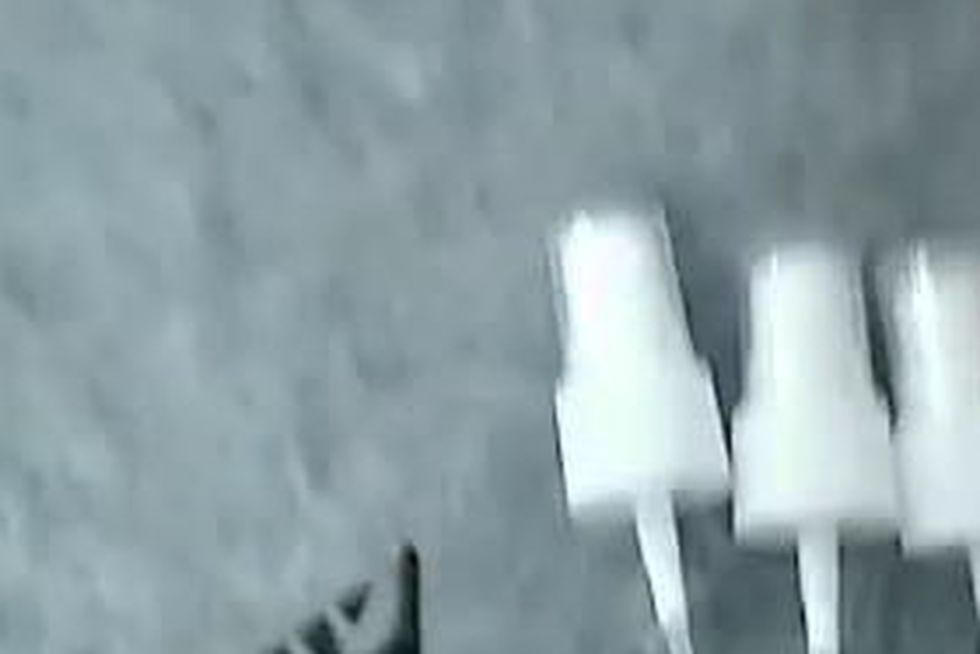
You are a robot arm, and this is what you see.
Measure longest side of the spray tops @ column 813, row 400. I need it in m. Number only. 0.039
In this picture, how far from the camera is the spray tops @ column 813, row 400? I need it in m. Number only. 0.196
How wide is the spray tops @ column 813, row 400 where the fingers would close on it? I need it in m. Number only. 0.018
